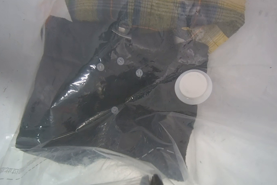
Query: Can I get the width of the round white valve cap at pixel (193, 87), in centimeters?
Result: About 5.8 cm across.
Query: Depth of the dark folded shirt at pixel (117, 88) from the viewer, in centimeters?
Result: It's about 21.1 cm away.
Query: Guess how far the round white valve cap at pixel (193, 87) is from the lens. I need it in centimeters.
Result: The round white valve cap at pixel (193, 87) sits about 20.1 cm away.
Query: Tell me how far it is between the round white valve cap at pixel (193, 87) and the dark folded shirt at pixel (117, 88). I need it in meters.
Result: Close to 0.115 m.
